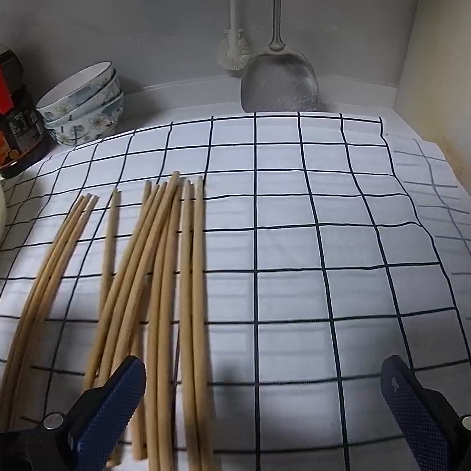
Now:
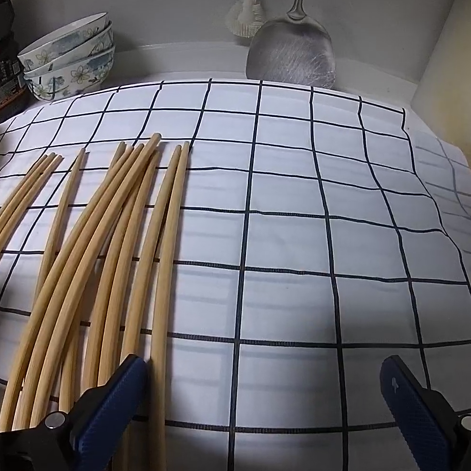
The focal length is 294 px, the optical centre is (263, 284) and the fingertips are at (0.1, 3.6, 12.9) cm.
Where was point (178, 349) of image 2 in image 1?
[215, 332]
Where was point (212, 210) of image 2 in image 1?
[228, 230]
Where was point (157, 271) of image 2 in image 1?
[192, 280]
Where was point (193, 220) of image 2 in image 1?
[214, 239]
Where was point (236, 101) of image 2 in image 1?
[236, 134]
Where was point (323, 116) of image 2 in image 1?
[310, 137]
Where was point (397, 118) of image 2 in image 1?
[375, 128]
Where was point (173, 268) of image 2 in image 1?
[203, 275]
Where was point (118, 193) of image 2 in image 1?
[155, 223]
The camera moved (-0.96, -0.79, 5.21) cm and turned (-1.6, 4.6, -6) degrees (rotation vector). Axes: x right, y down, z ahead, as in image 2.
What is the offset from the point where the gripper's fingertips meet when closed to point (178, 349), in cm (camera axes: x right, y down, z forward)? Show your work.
In image 1: (215, 332)
Lens distortion: small
With the camera's turn undone = (215, 332) rotated by (1.6, -4.6, 6) degrees = (186, 318)
Shift in y = 318 − 349 = -31 px
Pixels from centre = 318 − 284 = 34 px
Depth = (focal length × move down − pixels from centre × move ahead) ÷ shift = (294 × (-0.79) − 34 × 5.21) ÷ (-31) = (-232.26 − 177.14) ÷ (-31) = -409.4 ÷ (-31) = 13.2 cm
Right of the camera ≈ -4.0 cm
Down from the camera ≈ 3.0 cm
Offset = (right, down, depth) − fingertips = (-4.0, 3.0, 13.2) − (0.1, 3.6, 12.9) = (-4.1, -0.6, 0.3) cm
Would the fingertips close on that exact spot? maybe
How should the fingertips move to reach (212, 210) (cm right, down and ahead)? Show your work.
In image 1: (228, 230)
Lens distortion: small
With the camera's turn undone = (228, 230) rotated by (1.6, -4.6, 6) degrees = (210, 216)
Shift in y = 216 − 210 = 6 px, too small to triangulate
Depth ≈ 16.6 cm
Right of the camera ≈ -3.0 cm
Down from the camera ≈ -4.3 cm
Offset = (right, down, depth) − fingertips = (-3.0, -4.3, 16.6) − (0.1, 3.6, 12.9) = (-3.1, -7.9, 3.7) cm
Would the fingertips close on that exact spot? no
